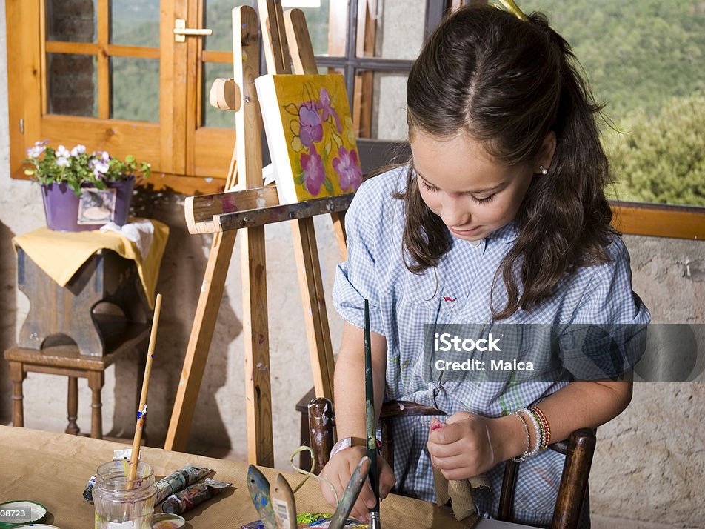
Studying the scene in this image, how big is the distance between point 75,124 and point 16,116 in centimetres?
25

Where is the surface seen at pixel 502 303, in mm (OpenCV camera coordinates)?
(262, 68, 1361)

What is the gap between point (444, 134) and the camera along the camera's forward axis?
1121mm

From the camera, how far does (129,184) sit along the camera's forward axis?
2811 millimetres

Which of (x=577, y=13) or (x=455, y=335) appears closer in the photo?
(x=455, y=335)

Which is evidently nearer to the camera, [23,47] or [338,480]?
[338,480]

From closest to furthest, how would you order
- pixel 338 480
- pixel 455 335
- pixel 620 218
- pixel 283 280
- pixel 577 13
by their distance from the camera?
1. pixel 338 480
2. pixel 455 335
3. pixel 620 218
4. pixel 283 280
5. pixel 577 13

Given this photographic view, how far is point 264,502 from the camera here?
0.89m

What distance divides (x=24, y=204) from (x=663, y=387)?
2600 millimetres

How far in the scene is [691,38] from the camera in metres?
4.80

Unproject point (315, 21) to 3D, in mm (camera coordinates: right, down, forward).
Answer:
(-128, -850, 2732)

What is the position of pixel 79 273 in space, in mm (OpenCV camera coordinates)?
(-956, 30, 2727)

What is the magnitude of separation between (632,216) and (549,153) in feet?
5.32

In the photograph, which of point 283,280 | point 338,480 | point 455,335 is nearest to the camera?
point 338,480

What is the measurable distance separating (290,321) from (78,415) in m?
1.02

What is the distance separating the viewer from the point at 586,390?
133cm

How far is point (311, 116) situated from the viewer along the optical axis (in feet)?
6.70

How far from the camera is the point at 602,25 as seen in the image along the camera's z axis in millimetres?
5335

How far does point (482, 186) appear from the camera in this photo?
113 cm

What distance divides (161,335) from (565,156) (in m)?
2.31

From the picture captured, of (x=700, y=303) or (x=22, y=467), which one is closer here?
(x=22, y=467)

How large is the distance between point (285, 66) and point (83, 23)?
1.43 metres

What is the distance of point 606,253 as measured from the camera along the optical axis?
132cm
